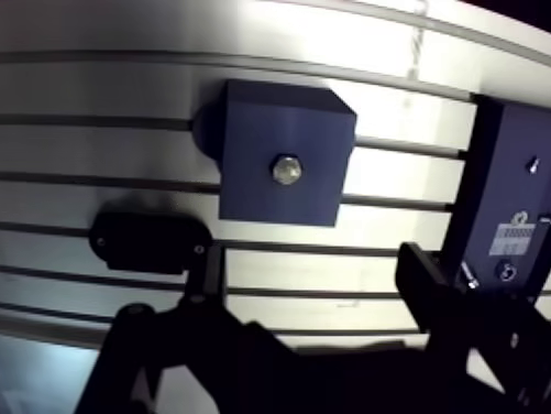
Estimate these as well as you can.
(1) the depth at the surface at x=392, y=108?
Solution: 30.6 cm
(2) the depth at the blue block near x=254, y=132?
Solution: 23.4 cm
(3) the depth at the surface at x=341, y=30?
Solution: 27.6 cm
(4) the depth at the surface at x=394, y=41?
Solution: 28.2 cm
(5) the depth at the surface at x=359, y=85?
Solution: 29.6 cm
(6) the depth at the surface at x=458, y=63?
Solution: 29.3 cm
